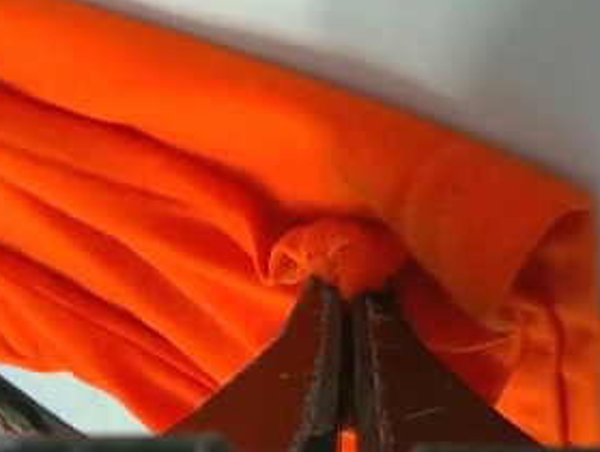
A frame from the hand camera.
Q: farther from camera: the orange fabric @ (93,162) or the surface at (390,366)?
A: the orange fabric @ (93,162)
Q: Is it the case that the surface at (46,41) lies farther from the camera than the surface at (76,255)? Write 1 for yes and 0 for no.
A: 0
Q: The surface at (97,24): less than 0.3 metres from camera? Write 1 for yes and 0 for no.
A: 1
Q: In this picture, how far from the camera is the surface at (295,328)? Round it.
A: 0.11 metres
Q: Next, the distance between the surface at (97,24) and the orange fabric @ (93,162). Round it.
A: 0.04 metres
